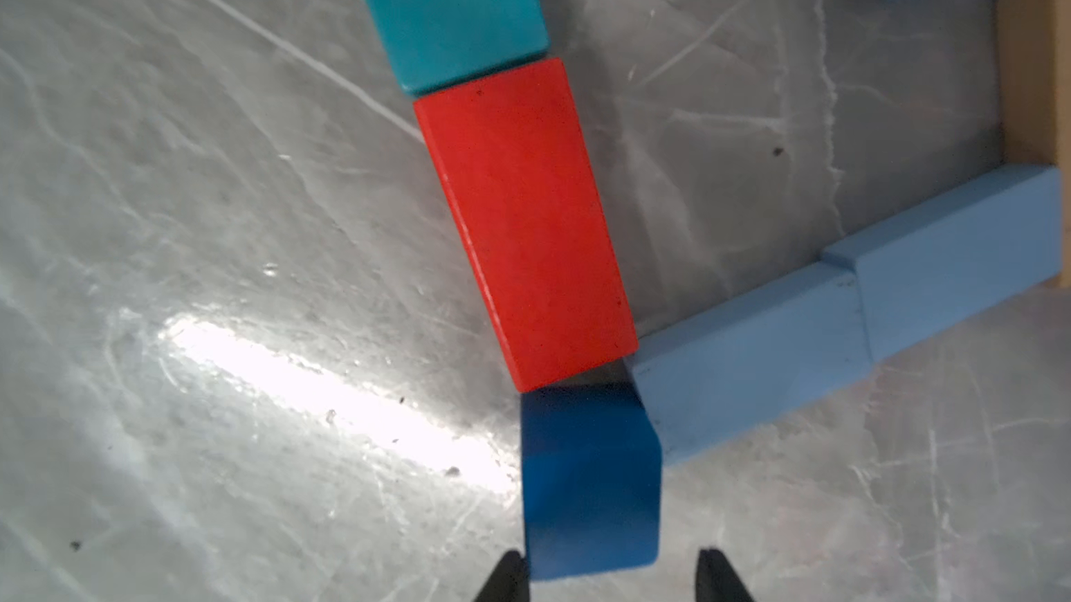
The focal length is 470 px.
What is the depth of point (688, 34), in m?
0.106
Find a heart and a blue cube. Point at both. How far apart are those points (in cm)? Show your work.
Heart: pixel (525, 216), depth ≈ 9.5 cm
Blue cube: pixel (589, 482), depth ≈ 9.5 cm
Difference in the image plane ≈ 5.2 cm
Depth difference = 9.5 - 9.5 = 0.0 cm
Straight-line distance = sqrt(difference in the image plane^2 + depth difference^2) = sqrt(5.2^2 + 0.0^2) = 5.2 cm
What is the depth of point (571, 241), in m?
0.098
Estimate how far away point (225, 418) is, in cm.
10.8
